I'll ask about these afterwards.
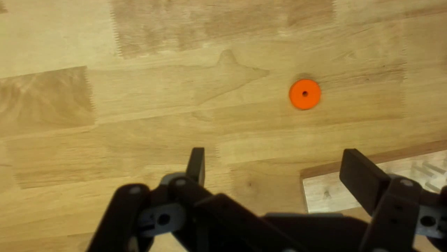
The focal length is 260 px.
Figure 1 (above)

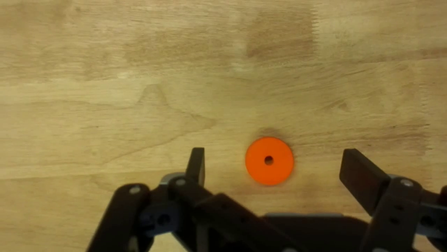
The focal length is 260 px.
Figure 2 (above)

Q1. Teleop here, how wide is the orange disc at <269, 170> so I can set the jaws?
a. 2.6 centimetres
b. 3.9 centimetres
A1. b

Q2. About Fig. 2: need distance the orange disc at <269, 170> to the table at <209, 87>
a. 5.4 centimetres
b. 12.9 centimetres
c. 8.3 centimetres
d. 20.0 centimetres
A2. c

